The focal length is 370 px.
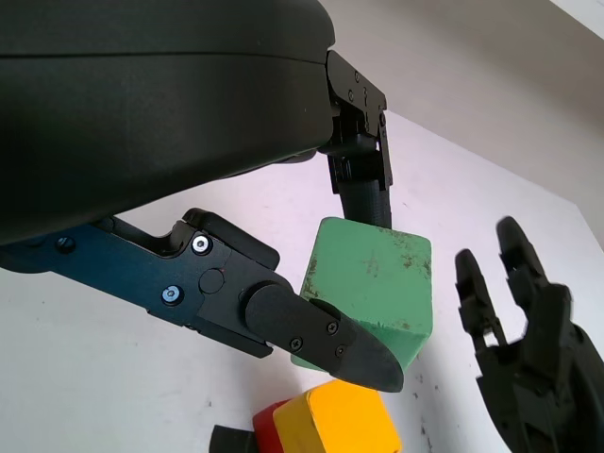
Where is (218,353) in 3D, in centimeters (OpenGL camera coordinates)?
(-6.5, -10.2, -28.8)

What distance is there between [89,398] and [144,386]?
0.034 meters

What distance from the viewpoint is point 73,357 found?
0.805ft

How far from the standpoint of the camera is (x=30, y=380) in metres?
0.226

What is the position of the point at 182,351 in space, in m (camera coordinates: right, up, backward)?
(-0.090, -0.097, -0.278)

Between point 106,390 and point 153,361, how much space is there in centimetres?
3.4

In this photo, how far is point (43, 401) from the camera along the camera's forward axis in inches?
8.81

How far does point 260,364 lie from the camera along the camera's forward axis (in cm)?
29.7

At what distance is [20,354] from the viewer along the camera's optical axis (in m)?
0.231

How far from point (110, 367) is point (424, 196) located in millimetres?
398

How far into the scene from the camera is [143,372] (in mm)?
260

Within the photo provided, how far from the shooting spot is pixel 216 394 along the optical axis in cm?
27.1

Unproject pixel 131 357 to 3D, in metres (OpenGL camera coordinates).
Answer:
(-0.121, -0.096, -0.262)

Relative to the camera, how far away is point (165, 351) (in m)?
0.273

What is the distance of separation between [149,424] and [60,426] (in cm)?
5.0

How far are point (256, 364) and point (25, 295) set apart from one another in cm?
17.2

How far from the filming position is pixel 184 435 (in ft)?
0.804
